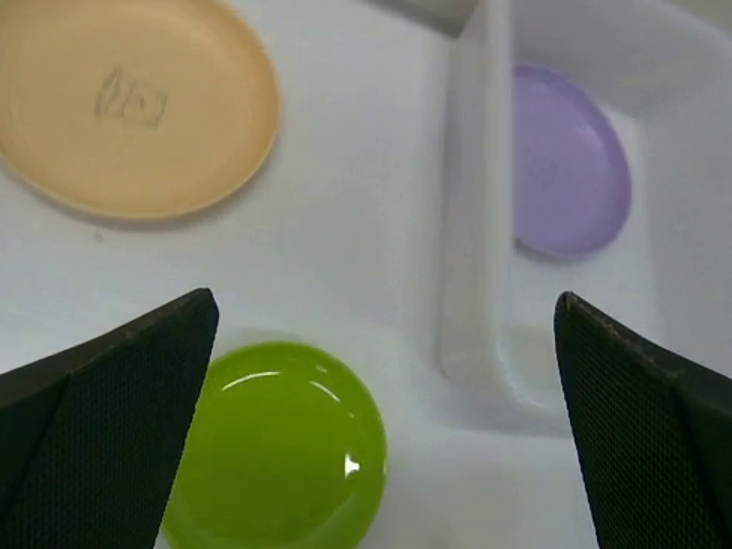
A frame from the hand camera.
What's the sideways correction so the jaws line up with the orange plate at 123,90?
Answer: Left: 0.209m.
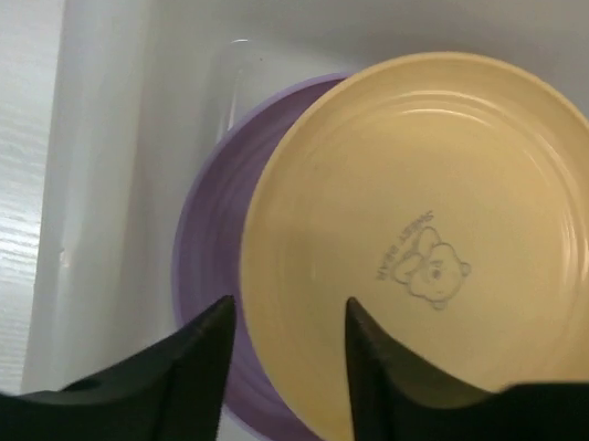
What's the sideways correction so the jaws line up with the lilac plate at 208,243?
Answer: Left: 0.039m.
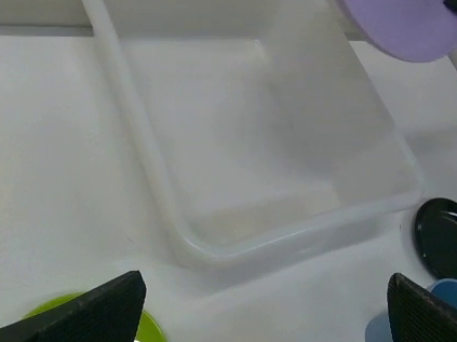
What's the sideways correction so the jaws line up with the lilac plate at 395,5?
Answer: Right: 0.102m.
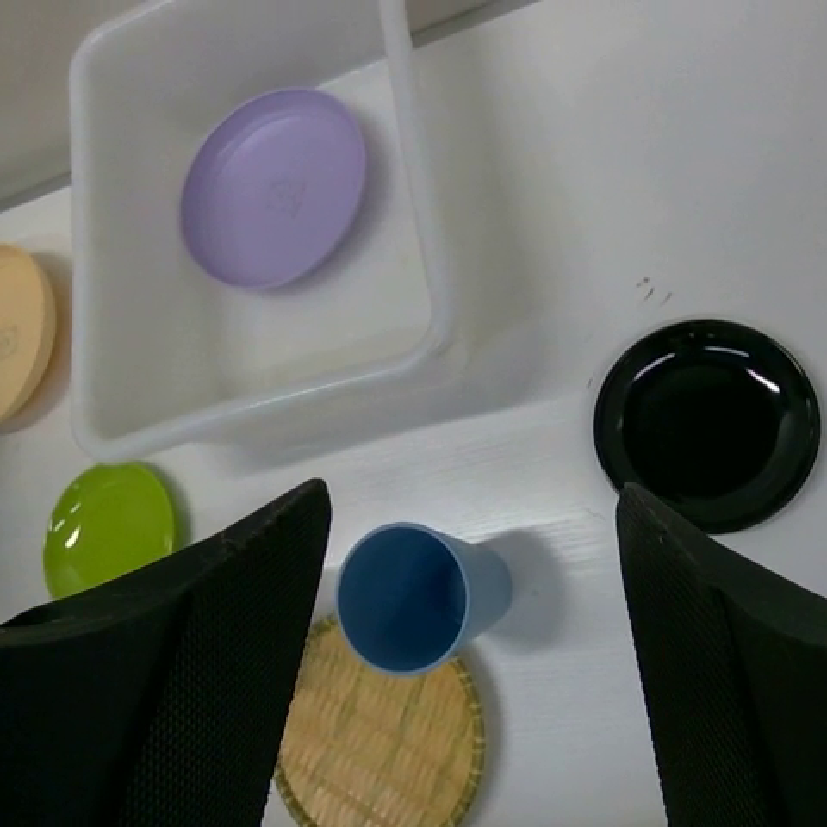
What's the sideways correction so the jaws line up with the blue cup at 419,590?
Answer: Left: 0.051m.
